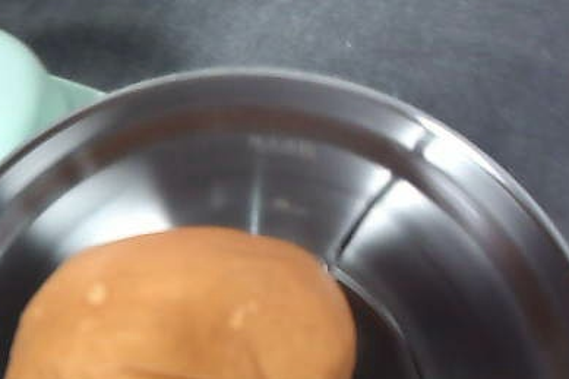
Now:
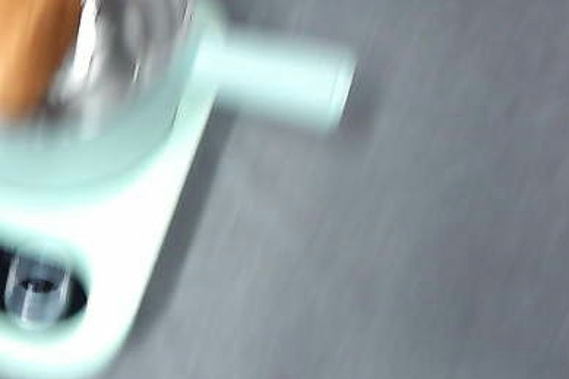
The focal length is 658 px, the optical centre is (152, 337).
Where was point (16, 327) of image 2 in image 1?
out of view
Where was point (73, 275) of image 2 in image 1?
out of view
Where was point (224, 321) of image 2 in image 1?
out of view
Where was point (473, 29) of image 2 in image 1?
out of view
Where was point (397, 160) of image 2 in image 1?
out of view
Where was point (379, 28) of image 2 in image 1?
out of view
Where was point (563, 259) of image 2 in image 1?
out of view
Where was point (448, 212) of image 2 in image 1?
out of view
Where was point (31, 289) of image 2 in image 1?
out of view
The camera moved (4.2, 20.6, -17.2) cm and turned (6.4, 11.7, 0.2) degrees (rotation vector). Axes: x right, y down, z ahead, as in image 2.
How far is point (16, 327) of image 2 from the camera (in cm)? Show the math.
Match in image 1: out of view, so can't triangulate
Depth ≈ 35.3 cm
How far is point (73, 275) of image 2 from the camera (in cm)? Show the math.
Match in image 1: out of view, so can't triangulate
Depth ≈ 36.1 cm
